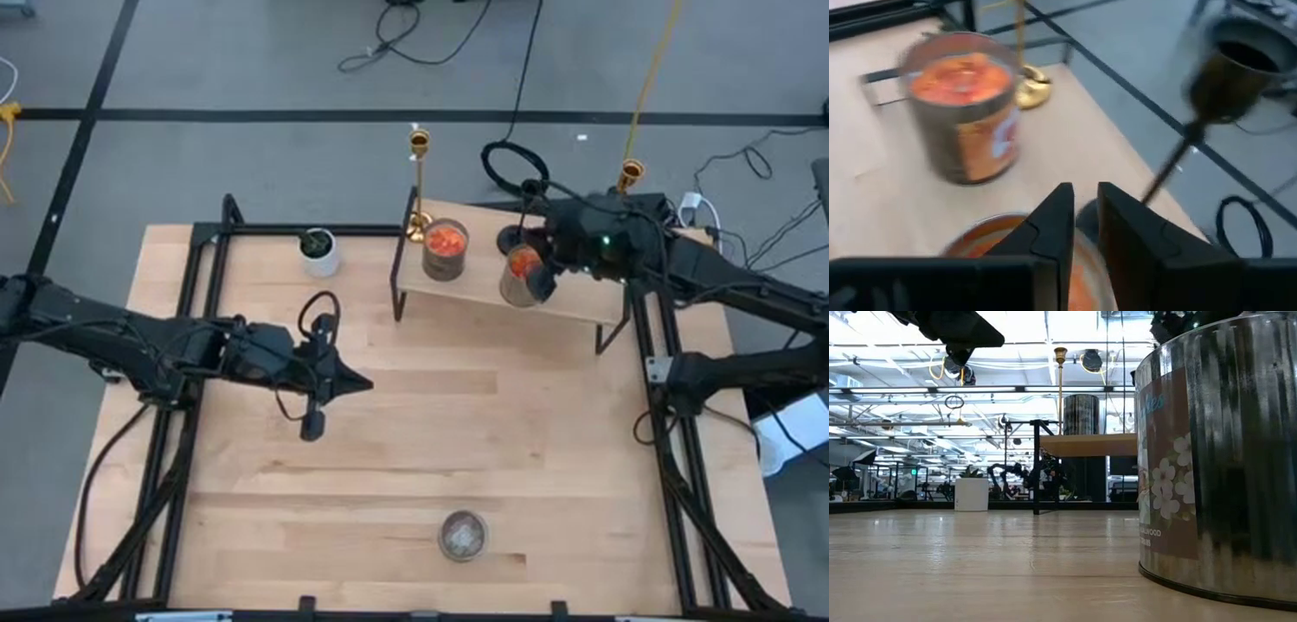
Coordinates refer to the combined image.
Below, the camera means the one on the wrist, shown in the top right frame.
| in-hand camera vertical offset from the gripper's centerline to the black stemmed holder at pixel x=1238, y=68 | Up: 0.044 m |
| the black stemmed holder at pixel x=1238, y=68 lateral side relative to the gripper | Right |
